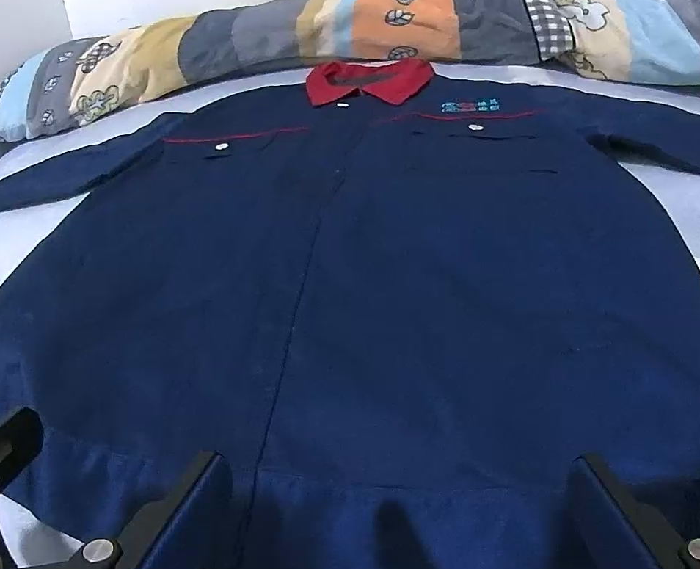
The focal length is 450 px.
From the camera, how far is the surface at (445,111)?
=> about 46.6 cm
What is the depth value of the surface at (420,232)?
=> about 29.9 cm
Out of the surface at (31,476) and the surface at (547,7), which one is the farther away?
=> the surface at (547,7)
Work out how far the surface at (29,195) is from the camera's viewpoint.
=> about 52.5 cm
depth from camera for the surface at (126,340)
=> about 26.4 cm
